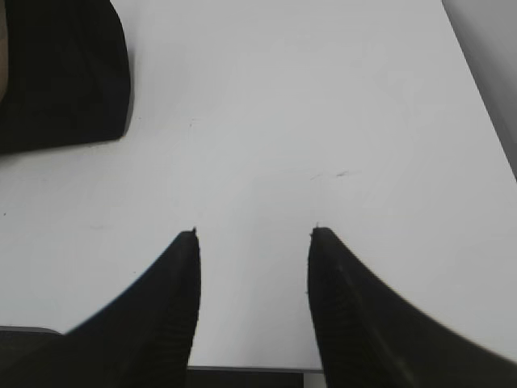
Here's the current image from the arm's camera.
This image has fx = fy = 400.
fingertip move to the bag seen at (65,73):
6 in left; 1 in up; 10 in forward.
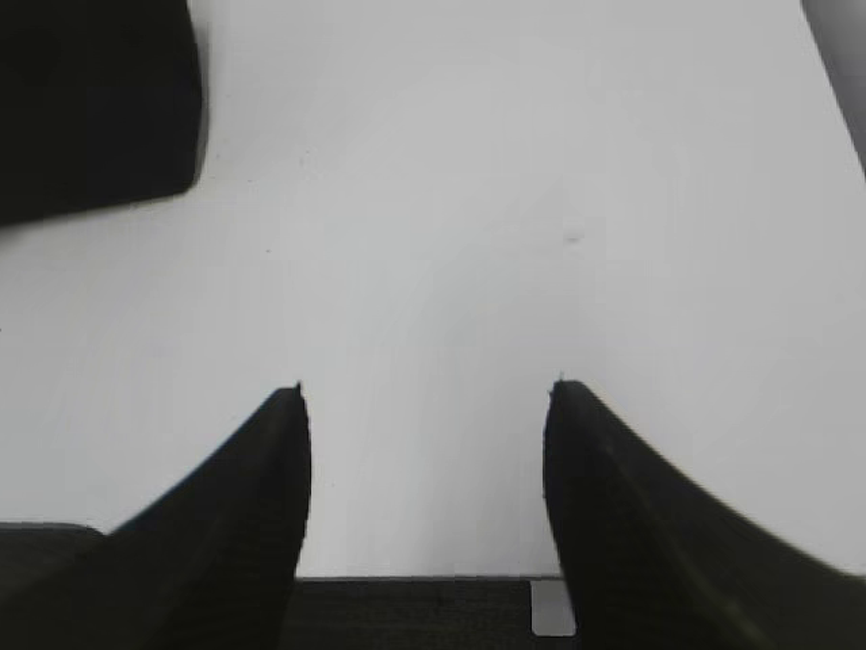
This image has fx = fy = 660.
fingertip move to the bag seen at (95,102):
6 in left; 1 in up; 10 in forward.
